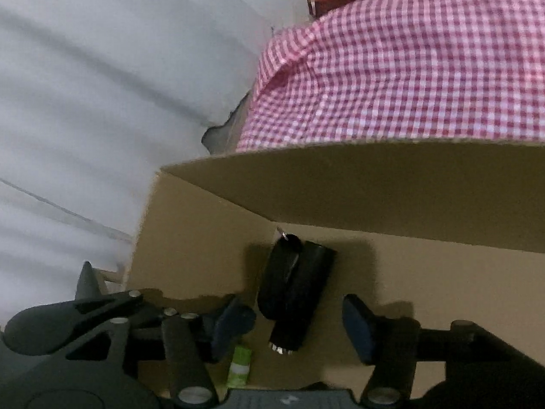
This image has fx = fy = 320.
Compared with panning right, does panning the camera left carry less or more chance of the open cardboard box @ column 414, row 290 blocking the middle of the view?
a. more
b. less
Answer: b.
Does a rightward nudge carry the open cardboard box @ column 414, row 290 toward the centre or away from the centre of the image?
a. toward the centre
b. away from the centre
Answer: b.
